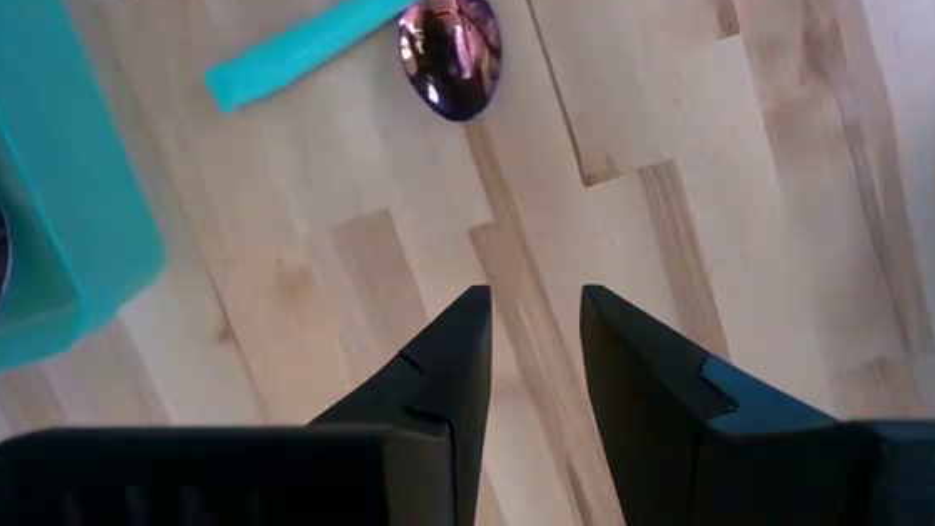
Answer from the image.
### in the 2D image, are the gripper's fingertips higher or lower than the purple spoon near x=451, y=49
Lower

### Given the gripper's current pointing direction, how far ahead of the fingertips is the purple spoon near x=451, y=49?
0.14 metres

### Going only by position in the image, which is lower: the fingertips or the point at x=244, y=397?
The point at x=244, y=397

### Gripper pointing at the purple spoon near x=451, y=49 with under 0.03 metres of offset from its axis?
No

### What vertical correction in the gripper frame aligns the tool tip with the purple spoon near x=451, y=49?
0.04 metres up

